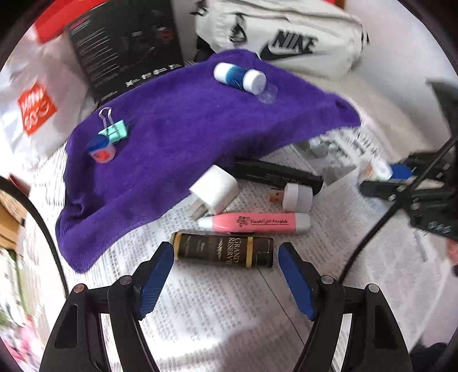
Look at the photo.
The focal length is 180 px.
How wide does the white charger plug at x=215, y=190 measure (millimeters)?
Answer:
31 mm
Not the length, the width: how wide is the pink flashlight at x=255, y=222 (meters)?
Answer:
0.016 m
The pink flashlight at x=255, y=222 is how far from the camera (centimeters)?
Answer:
13.0 cm
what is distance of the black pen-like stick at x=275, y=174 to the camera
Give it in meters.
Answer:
0.142 m
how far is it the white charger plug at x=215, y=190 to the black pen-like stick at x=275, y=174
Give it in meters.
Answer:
0.052 m
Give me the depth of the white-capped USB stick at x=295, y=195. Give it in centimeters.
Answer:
12.7 cm
